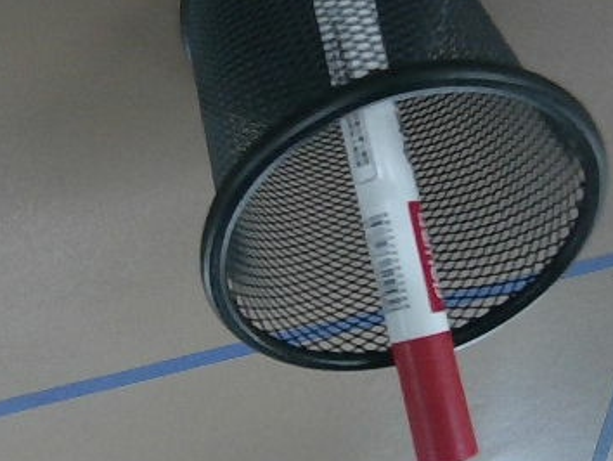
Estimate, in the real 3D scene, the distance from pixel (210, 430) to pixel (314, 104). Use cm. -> Approx. 28.5 cm.
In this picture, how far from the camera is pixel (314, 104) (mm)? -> Approx. 154 mm.
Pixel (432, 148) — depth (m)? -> Approx. 0.236 m.
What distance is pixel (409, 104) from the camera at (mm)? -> Approx. 242 mm.
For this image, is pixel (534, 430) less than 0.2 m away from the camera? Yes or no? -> No.
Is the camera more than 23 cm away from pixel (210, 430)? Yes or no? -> Yes.
